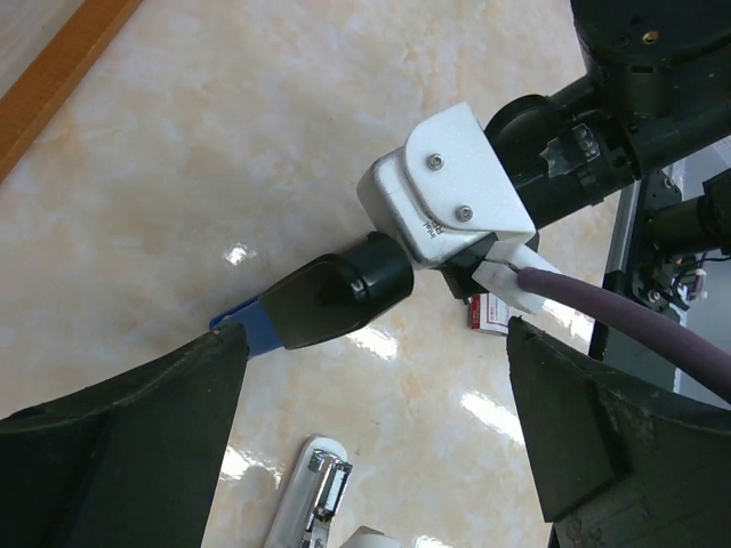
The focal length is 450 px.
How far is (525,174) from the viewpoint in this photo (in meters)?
0.21

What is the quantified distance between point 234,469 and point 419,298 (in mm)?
177

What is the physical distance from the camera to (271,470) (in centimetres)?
26.9

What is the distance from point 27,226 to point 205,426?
0.636 feet

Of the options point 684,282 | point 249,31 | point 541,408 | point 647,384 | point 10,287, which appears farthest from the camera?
point 684,282

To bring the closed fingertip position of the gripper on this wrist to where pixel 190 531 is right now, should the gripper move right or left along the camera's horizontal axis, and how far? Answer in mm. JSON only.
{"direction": "left", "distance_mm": 45}

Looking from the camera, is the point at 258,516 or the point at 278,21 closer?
the point at 258,516

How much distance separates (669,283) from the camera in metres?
0.52

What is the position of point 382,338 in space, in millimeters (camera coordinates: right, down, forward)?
(8, 47, 327)

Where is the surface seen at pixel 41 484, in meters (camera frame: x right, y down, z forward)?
(-0.045, 0.029, 0.061)

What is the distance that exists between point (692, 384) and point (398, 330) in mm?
403

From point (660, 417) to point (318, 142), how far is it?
305 mm

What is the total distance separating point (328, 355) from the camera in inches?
11.93

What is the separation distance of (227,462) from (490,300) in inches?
8.99

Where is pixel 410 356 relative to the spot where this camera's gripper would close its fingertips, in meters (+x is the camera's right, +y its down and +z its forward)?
(0.029, 0.043, 0.187)

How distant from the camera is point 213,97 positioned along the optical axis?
11.84 inches

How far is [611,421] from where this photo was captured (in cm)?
8.1

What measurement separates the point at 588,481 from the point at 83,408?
9.7 centimetres

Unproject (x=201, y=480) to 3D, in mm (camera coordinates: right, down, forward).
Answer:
(-43, 52, 113)

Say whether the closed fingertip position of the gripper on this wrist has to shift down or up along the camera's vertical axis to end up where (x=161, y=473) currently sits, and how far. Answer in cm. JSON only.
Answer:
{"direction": "down", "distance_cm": 2.3}

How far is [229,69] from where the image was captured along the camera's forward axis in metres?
0.31

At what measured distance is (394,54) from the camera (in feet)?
1.29

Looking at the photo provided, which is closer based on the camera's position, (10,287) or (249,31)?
(10,287)

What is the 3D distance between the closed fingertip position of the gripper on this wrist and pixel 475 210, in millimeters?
53

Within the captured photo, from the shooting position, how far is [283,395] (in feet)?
0.93

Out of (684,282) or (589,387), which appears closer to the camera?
(589,387)

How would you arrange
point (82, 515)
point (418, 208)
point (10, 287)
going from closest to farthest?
point (82, 515)
point (418, 208)
point (10, 287)
